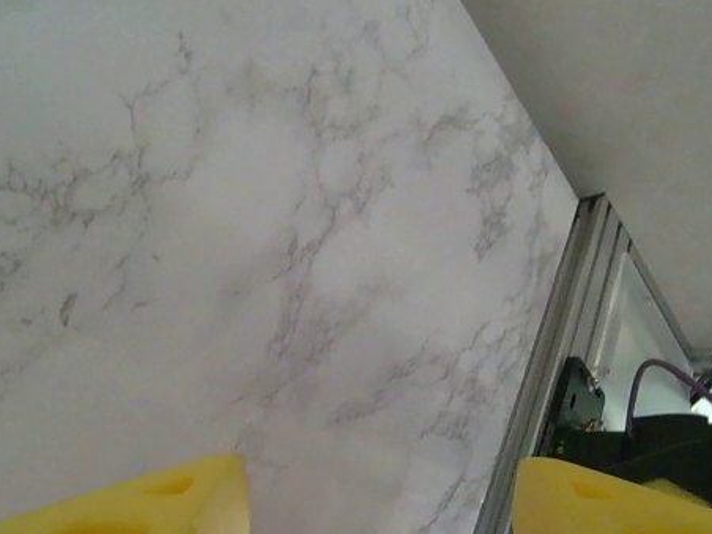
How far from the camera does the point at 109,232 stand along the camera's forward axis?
0.29 metres

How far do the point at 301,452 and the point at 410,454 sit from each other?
9.1 centimetres

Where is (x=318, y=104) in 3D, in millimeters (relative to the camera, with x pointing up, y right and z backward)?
(102, -23, -397)

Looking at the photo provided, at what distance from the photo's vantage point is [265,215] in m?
0.35

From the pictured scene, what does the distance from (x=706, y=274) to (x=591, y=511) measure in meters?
0.75

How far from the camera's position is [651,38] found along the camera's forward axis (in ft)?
1.81

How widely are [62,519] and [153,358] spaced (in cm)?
23.0

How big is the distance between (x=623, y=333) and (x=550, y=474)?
65.5 cm

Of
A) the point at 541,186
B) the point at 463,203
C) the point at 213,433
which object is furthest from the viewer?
the point at 541,186

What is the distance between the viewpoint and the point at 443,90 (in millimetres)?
498

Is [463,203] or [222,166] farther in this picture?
[463,203]

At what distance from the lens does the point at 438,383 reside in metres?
0.43

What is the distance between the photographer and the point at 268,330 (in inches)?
13.36

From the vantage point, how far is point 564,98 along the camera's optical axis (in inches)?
24.73

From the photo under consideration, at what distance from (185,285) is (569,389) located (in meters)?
0.38

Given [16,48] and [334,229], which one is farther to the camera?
[334,229]

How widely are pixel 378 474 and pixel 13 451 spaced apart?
20.8 cm

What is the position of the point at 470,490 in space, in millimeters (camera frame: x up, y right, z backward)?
(-162, 83, -436)

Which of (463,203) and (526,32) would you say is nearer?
(463,203)

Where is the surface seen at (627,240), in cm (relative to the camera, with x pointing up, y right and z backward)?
(3.1, 31.9, -71.4)

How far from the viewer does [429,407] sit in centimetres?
42.1

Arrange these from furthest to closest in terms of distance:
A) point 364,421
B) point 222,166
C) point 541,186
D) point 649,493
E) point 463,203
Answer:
point 541,186 → point 463,203 → point 364,421 → point 222,166 → point 649,493

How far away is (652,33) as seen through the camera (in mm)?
547
